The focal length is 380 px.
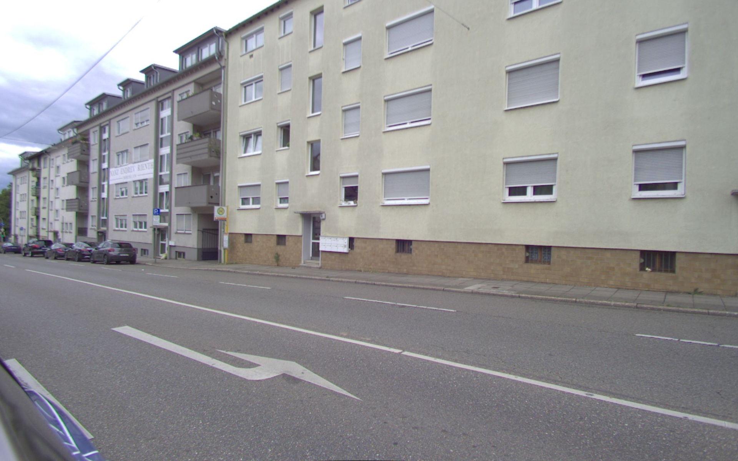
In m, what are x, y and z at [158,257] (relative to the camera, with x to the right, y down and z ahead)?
(-15.66, 2.08, 29.26)

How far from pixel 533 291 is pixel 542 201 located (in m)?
2.93

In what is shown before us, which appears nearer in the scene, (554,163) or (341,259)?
(554,163)

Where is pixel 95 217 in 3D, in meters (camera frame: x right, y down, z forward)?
(-26.63, -1.11, 38.11)

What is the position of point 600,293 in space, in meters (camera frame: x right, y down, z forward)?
(6.00, 1.58, 9.70)

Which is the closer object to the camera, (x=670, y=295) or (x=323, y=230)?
(x=670, y=295)

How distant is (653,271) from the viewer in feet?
32.7

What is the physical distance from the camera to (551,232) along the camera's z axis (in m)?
11.5

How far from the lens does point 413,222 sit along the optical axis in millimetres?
14523

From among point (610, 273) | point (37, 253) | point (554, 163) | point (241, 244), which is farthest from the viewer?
point (37, 253)

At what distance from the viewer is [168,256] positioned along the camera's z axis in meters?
27.4

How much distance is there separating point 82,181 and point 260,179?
29.2 meters

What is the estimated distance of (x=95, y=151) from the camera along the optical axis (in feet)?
126

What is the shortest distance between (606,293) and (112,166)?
1552 inches

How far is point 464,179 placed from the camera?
13.2m

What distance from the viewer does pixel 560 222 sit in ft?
37.2

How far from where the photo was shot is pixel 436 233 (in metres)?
13.9

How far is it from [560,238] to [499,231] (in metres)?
1.79

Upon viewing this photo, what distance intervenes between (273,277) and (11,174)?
238 feet

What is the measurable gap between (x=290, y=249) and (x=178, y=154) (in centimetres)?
1163

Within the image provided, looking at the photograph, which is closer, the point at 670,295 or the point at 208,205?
the point at 670,295

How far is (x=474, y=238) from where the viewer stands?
13.0m

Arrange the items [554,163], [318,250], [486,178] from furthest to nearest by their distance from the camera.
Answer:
[318,250], [486,178], [554,163]
